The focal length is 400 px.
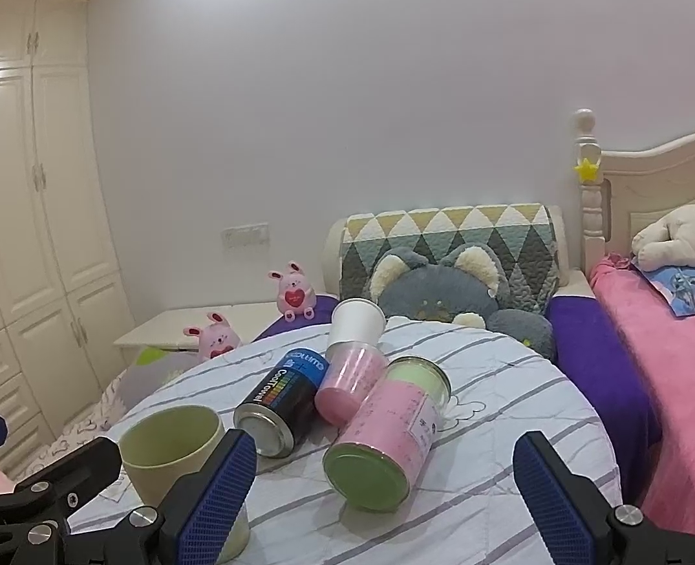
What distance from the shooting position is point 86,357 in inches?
66.78

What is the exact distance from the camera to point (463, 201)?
1.23 m

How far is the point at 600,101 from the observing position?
3.117 feet

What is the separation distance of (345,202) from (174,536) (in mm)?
1349

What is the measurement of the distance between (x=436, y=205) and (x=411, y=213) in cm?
9.4

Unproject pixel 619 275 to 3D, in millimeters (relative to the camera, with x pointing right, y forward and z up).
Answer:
(782, 965, 42)

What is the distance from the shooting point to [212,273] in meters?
1.70

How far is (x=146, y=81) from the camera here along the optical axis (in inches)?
59.26

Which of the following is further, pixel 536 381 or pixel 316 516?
pixel 536 381

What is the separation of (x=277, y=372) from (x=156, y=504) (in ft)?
0.62

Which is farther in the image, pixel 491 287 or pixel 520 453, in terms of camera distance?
pixel 491 287

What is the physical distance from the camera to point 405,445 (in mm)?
249

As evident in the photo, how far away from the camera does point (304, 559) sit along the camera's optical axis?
217mm

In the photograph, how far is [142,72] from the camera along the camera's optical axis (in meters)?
1.50

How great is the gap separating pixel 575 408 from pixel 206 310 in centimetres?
164.8

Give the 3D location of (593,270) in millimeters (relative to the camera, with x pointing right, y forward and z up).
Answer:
(746, 1054, 56)

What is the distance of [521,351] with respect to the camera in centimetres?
43.6

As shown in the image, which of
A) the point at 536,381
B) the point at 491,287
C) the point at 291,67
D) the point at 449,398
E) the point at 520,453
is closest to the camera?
the point at 520,453

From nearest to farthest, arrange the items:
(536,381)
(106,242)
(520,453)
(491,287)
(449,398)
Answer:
(520,453) → (449,398) → (536,381) → (491,287) → (106,242)

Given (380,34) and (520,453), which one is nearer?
(520,453)

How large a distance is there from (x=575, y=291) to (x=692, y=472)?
0.66 m

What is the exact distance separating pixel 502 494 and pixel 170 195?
176.5cm

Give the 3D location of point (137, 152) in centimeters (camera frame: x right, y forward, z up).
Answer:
(-100.0, 164.1, 64.0)
